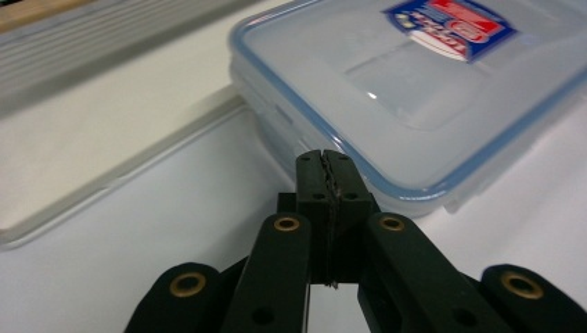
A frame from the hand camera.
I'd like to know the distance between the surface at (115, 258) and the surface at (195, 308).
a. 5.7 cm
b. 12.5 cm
b

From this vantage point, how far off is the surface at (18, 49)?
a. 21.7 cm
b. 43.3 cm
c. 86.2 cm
a

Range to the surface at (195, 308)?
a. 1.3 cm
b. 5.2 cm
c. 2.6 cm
b

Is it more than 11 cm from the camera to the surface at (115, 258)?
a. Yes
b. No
a

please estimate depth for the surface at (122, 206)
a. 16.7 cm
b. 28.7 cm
a

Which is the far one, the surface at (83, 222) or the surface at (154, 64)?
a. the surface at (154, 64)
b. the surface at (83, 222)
a

